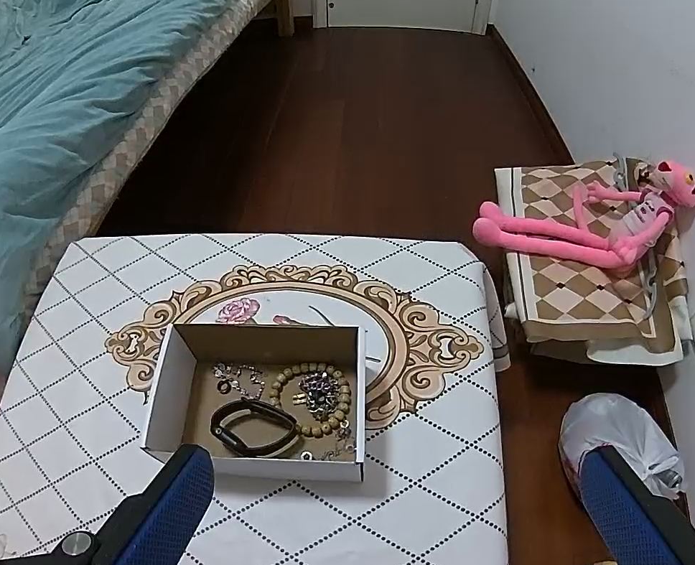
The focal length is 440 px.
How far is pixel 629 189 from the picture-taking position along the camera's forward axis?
0.834 metres

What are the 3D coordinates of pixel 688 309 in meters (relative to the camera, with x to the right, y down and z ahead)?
(0.668, 0.039, 0.685)

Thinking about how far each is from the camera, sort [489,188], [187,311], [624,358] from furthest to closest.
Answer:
[489,188] > [624,358] > [187,311]

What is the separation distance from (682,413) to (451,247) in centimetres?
63.8

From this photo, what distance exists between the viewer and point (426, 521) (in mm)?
338

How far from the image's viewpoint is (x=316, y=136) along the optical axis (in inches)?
58.17

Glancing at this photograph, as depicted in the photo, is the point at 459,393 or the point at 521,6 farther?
the point at 521,6

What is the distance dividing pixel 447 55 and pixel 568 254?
1.555m

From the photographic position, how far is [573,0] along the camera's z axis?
1.104 metres

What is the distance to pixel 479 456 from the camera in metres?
0.370

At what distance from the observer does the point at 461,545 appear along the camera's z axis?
0.321 m

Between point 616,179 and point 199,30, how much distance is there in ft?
3.600

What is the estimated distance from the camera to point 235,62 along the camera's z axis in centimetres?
193.1

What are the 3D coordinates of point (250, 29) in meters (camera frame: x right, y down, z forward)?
(-0.571, -1.413, 2.142)

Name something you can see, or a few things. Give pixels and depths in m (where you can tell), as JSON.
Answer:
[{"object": "white plastic bag", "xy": [615, 431], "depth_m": 0.667}, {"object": "black band", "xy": [253, 425]}, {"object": "wooden bead bracelet", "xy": [285, 388]}, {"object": "white cardboard box", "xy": [163, 402], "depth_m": 0.358}, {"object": "table", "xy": [328, 553], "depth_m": 0.324}, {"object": "silver chain", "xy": [242, 377]}]

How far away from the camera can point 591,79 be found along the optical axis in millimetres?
1085

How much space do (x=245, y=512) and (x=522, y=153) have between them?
1.440 metres

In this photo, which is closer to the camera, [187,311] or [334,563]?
[334,563]
